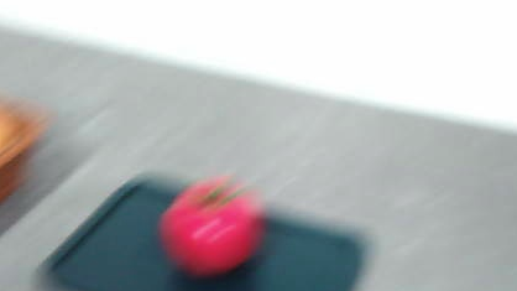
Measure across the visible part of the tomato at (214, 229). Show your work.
Real size ≈ 8.1 cm
Endpoints: (179, 194), (245, 261)
Size in the image = √((245 − 179)² + (261 − 194)²) = 94 px
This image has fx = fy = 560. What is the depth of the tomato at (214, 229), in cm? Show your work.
Depth = focal length × real size / size in the image = 560 × 8.1 / 94 = 48.3 cm
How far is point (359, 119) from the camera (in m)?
0.707
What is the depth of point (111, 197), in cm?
56.1
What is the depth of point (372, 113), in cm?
71.8
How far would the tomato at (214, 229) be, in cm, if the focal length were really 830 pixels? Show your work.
Depth = focal length × real size / size in the image = 830 × 8.1 / 94 = 71.5 cm
